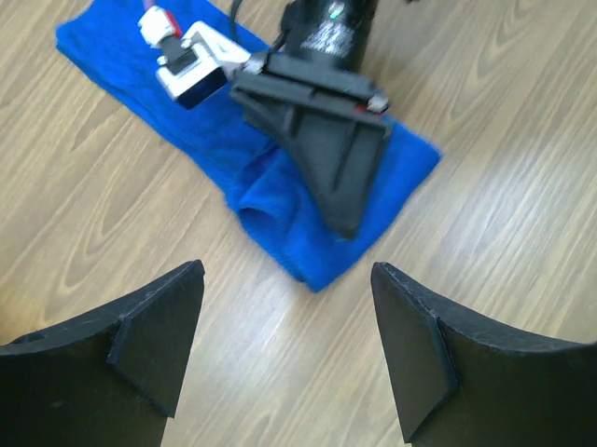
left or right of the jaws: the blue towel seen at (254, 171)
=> Confirmed: left.
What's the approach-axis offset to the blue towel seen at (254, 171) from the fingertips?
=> The blue towel seen at (254, 171): 6.3 inches.
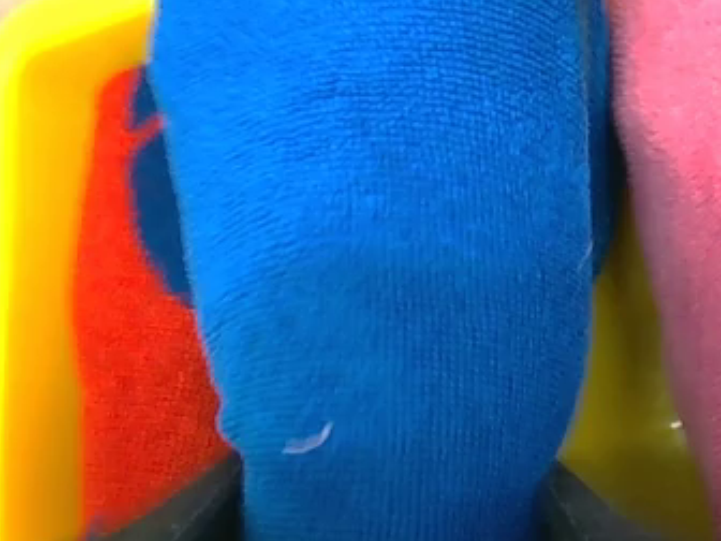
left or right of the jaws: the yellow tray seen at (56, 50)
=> Confirmed: left.
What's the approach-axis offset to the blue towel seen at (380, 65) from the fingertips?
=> The blue towel seen at (380, 65): 0.7 inches.
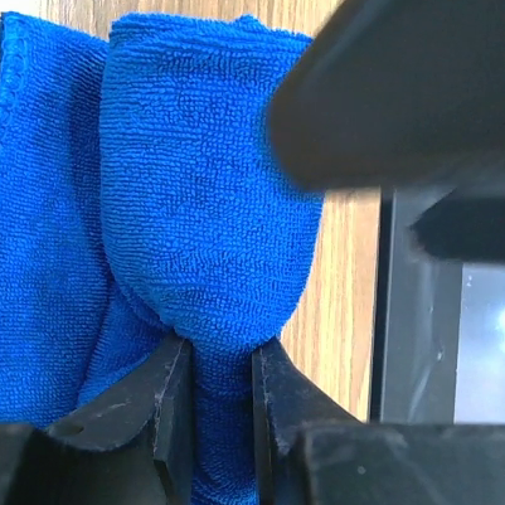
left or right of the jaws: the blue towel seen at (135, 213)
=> Confirmed: left.
